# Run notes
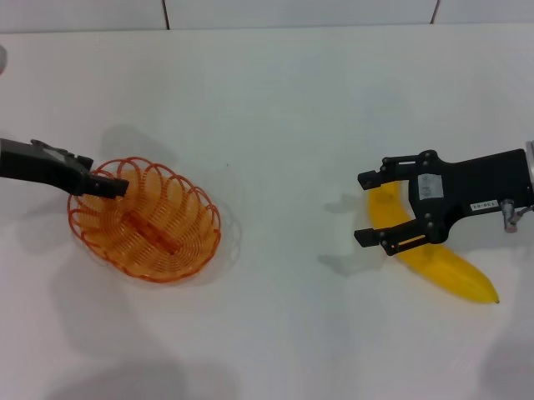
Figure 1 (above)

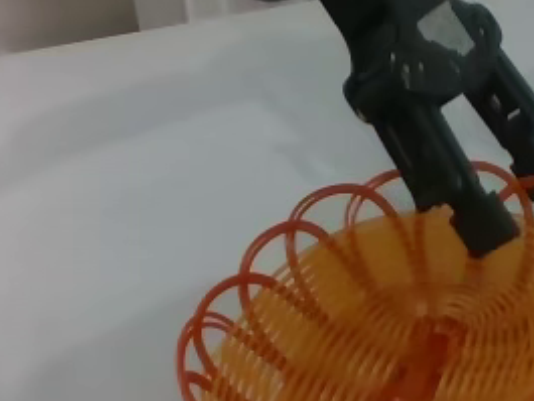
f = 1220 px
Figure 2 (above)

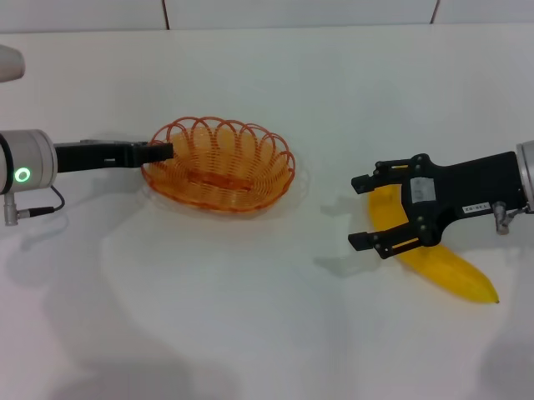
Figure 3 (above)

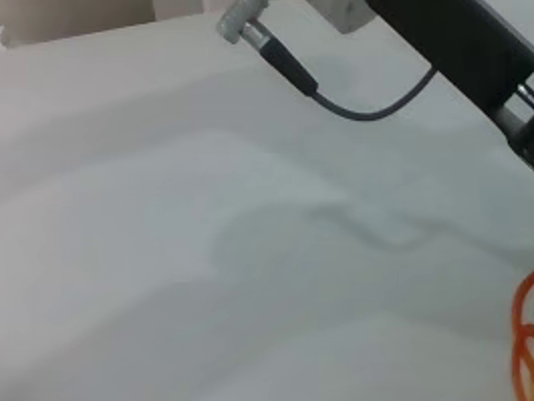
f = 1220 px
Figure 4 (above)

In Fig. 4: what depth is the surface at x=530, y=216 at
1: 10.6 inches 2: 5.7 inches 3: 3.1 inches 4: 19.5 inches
4: 19.5 inches

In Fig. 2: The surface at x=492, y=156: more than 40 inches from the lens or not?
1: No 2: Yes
1: No

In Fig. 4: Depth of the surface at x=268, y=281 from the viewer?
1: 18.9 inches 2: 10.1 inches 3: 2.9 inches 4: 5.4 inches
1: 18.9 inches

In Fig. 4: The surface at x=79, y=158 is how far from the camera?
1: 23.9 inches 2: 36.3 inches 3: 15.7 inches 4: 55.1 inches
1: 23.9 inches

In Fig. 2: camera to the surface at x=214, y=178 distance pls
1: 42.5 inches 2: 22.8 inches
2: 22.8 inches

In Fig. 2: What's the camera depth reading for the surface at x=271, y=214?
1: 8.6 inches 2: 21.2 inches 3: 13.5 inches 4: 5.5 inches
2: 21.2 inches

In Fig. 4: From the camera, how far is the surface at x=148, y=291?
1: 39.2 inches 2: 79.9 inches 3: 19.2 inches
3: 19.2 inches

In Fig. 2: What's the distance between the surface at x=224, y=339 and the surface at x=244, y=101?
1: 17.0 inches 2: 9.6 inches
2: 9.6 inches

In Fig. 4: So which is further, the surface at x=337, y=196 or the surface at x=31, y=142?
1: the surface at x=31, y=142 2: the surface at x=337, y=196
1: the surface at x=31, y=142

